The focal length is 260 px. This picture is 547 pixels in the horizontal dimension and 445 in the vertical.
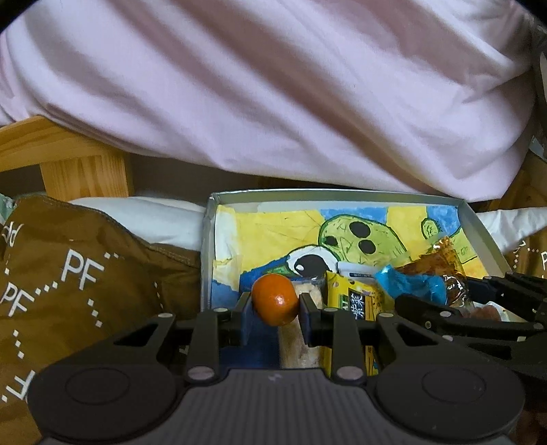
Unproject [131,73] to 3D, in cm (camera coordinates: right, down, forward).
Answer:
(-12.0, -12.7, 16.3)

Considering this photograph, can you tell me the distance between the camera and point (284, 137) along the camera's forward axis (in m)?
0.223

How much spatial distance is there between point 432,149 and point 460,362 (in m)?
0.288

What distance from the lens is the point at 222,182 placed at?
263 millimetres

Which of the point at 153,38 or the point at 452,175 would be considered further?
the point at 452,175

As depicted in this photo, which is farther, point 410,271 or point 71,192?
point 71,192

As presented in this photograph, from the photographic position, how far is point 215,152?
0.215 metres

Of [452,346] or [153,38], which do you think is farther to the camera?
[153,38]

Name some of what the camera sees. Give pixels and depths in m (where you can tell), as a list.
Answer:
- yellow packet [352,301]: 0.172 m
- pale bar [301,339]
- small orange fruit [275,304]: 0.133 m
- shallow metal tray [335,196]: 0.278 m

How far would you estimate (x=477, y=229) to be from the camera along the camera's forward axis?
271mm

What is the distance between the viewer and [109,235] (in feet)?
0.573

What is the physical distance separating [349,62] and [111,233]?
0.847 ft

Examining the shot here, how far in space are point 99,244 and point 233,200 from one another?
13.8cm

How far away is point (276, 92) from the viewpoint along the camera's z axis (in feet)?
0.657

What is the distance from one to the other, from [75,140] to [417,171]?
0.376 metres

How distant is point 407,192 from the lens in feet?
0.948

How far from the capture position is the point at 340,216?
0.915 feet

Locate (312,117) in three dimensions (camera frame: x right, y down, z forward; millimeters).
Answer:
(35, -97, 218)
